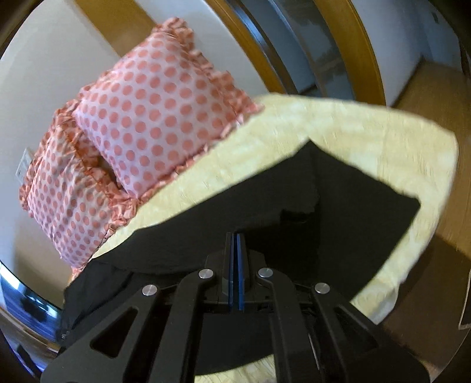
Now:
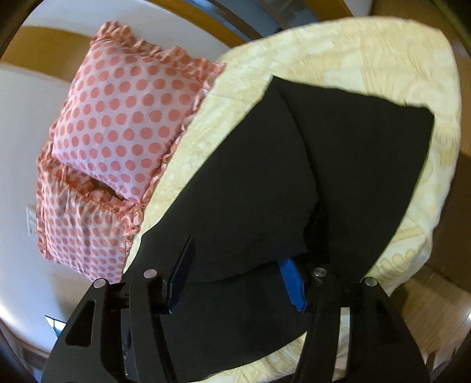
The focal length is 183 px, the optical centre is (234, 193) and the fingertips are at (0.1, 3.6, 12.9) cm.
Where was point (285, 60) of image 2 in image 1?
[320, 128]
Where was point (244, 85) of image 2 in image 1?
[278, 135]
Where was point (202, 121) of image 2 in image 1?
[228, 151]
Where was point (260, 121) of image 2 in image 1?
[288, 174]
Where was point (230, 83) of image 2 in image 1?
[264, 127]
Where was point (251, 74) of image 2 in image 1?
[287, 127]
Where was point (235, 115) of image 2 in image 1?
[264, 159]
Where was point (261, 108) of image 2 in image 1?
[290, 162]
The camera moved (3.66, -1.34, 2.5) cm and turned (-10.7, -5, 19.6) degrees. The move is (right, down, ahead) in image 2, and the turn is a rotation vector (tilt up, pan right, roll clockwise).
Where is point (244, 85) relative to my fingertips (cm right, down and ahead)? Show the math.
In image 1: (278, 135)
Lens distortion: large, but it mostly cancels out here
With the camera's turn undone = (278, 135) rotated by (10.7, 5, -19.6) degrees = (269, 77)
Parallax in x = 269 - 244 = 25 px
Pixels from centre = 269 - 234 = 35 px
Depth = (focal length * move right - pixels from centre * move ahead) / parallax = (183 * 3.66 - 35 * 2.5) / 25 = (669.78 - 87.5) / 25 = 582.28 / 25 = 23.3 cm
Right of the camera ~ 1.5 cm
Down from the camera ~ -15.7 cm
Offset = (right, down, depth) - fingertips = (1.5, -15.7, 23.3) - (0.1, 3.6, 12.9) = (1.4, -19.3, 10.4) cm
Between the fingers? no
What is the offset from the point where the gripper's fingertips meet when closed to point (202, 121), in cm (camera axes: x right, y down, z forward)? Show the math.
In image 1: (228, 151)
Lens distortion: too large to triangulate
Estimated depth ~ 30.7 cm
Right of the camera ~ -5.7 cm
Down from the camera ~ -12.9 cm
Offset = (right, down, depth) - fingertips = (-5.7, -12.9, 30.7) - (0.1, 3.6, 12.9) = (-5.8, -16.5, 17.8) cm
Between the fingers? no
